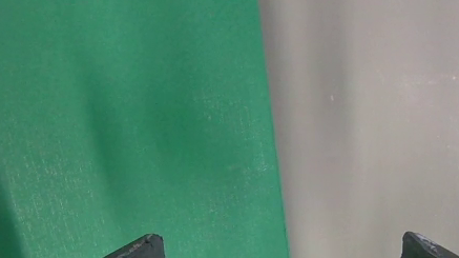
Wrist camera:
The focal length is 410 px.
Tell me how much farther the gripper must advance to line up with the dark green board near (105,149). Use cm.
Roughly 8.0 cm ahead of the tips.
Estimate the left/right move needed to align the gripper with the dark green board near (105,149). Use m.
Approximately 0.097 m to the left.
